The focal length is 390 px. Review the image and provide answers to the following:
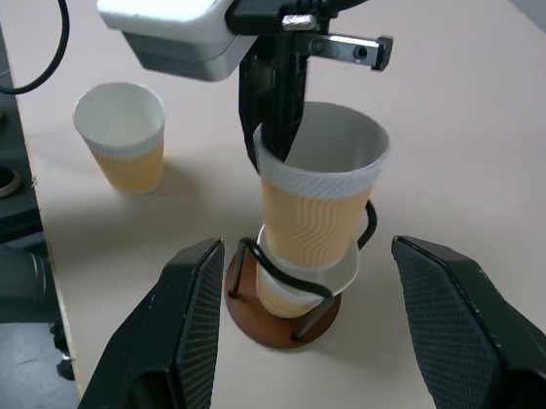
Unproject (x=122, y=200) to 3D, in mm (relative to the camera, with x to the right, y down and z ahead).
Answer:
(-149, -4, 379)

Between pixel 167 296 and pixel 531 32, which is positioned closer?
pixel 167 296

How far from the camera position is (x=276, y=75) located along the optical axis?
0.175m

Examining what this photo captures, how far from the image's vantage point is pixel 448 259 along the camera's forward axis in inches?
3.14

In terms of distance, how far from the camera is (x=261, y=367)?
1.022 ft

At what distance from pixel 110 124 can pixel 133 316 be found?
0.333m

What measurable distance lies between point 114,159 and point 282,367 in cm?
22.6

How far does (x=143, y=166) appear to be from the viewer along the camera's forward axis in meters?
0.347

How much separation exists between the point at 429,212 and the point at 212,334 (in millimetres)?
376

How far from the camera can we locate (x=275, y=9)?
123mm

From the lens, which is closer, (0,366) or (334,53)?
(334,53)

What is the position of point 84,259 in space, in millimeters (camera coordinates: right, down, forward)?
(-172, 51, 346)

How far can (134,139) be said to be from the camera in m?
0.387

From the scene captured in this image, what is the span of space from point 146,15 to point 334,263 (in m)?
0.183

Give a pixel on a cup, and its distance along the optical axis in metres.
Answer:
[318, 200], 0.190 metres

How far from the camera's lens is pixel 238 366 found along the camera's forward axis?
311mm

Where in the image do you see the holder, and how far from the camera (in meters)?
(272,333), 0.320 meters

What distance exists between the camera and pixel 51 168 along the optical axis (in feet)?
1.272

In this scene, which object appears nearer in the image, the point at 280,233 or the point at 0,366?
the point at 280,233
